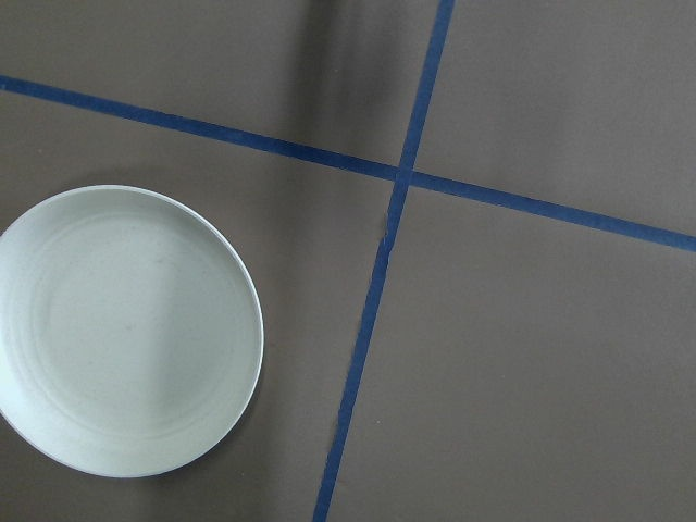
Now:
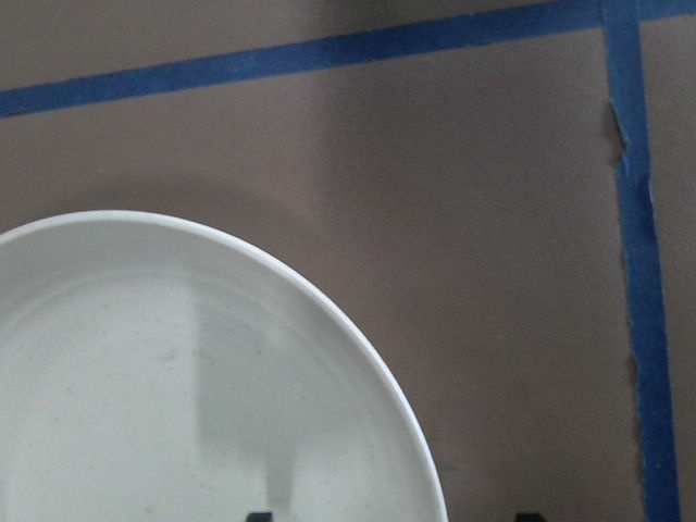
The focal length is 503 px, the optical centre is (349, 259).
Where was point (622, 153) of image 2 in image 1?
[384, 237]
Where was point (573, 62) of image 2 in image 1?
[378, 192]
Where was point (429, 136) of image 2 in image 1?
[309, 201]
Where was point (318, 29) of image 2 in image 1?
[275, 134]
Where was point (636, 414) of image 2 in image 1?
[355, 344]
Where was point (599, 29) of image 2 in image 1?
[393, 182]
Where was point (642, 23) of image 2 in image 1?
[410, 186]
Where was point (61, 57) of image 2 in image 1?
[142, 94]
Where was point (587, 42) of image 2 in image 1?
[386, 186]
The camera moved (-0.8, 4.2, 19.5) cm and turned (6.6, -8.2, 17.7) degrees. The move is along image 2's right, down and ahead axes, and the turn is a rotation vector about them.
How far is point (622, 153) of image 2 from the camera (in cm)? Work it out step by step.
Same point in image 1: (384, 237)
Lens distortion: small
With the camera's turn undone = (384, 237) rotated by (-6.6, 8.2, -17.7) degrees = (457, 273)
Disparity in x = 457 - 622 = -165 px
Pixels from centre = 457 - 349 = 108 px
Depth = (focal length · move right - pixels from centre · move ahead) / disparity = (503 · (-0.8) - 108 · 19.5) / (-165) = (-402.4 - 2106) / (-165) = -2508.4 / (-165) = 15.2 cm
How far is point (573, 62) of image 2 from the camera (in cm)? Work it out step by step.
Same point in image 1: (378, 192)
Lens distortion: small
With the camera's turn undone = (378, 192) rotated by (-6.6, 8.2, -17.7) degrees = (436, 232)
Disparity in y = 232 - 62 = 170 px
Pixels from centre = 232 - 259 = -27 px
Depth = (focal length · move down - pixels from centre · move ahead) / disparity = (503 · 4.2 - (-27) · 19.5) / 170 = (2112.6 - (-526.5)) / 170 = 2639.1 / 170 = 15.5 cm
